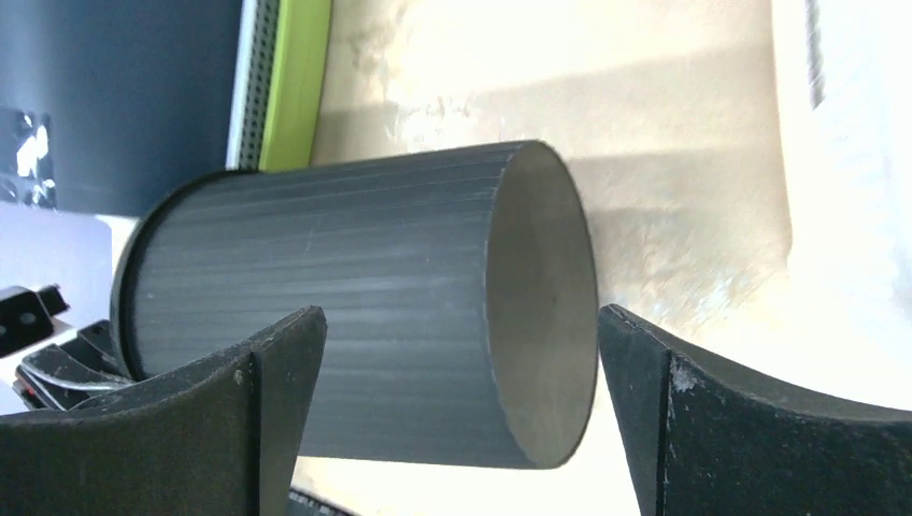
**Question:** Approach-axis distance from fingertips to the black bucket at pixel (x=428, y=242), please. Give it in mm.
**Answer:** Roughly 63 mm.

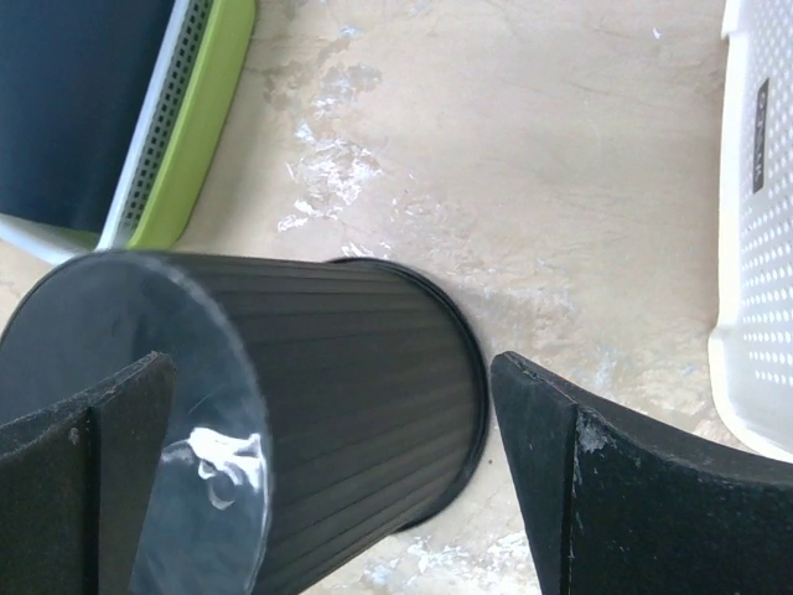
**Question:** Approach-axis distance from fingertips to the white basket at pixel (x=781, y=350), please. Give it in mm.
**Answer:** Roughly 62 mm.

